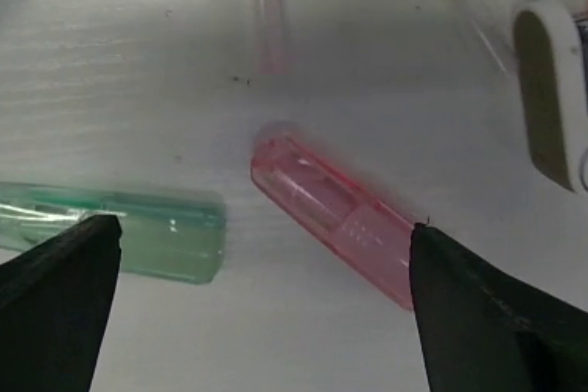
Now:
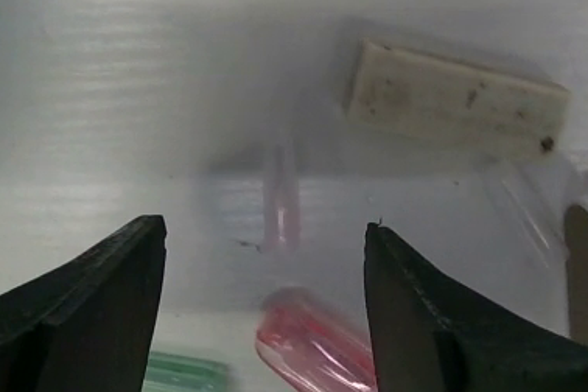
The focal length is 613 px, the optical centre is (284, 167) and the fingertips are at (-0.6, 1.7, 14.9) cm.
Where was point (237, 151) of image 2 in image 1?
out of view
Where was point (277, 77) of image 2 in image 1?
out of view
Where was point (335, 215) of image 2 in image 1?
[317, 44]
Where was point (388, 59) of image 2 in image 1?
out of view
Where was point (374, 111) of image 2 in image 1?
out of view
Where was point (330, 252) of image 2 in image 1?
[315, 81]
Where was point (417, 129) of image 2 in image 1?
out of view
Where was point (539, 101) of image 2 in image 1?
out of view
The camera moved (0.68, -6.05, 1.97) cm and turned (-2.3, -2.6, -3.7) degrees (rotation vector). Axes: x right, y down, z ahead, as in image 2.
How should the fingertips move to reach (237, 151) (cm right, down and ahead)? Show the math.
Match in image 1: out of view, so can't triangulate
Estimated depth ≈ 16.8 cm
Right of the camera = (x - centre x) * depth / focal length = (237 - 284) * 16.8 / 613 = -1.3 cm
Down from the camera = (y - centre y) * depth / focal length = (151 - 167) * 16.8 / 613 = -0.4 cm
From the fingertips = (right, down, depth) - fingertips = (-1.3, -0.4, 16.8) - (-0.6, 1.7, 14.9) = (-0.7, -2.1, 1.9) cm
Between the fingers? no
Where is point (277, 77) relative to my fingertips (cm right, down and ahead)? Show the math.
Match in image 1: out of view, so can't triangulate
Estimated depth ≈ 15.9 cm
Right of the camera = (x - centre x) * depth / focal length = (277 - 284) * 15.9 / 613 = -0.2 cm
Down from the camera = (y - centre y) * depth / focal length = (77 - 167) * 15.9 / 613 = -2.3 cm
From the fingertips = (right, down, depth) - fingertips = (-0.2, -2.3, 15.9) - (-0.6, 1.7, 14.9) = (0.4, -4.0, 1.0) cm
Between the fingers? no
